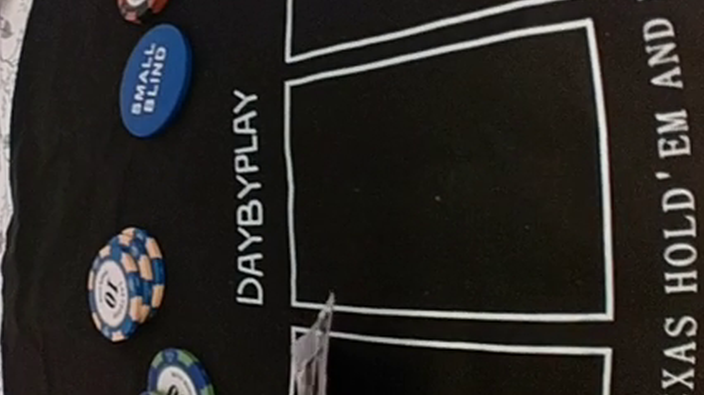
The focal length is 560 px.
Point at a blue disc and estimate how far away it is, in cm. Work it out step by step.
Position in the image: (154, 80)
Edge pixels: (133, 136), (177, 27)
Apparent size = sqrt((177 - 133)^2 + (136 - 27)^2) = 118 px
Actual size ≈ 4.9 cm
Depth = focal length * actual size / apparent size = 560 * 4.9 / 118 = 23.3 cm
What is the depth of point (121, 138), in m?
0.241
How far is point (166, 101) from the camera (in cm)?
21.8
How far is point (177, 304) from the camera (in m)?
0.202
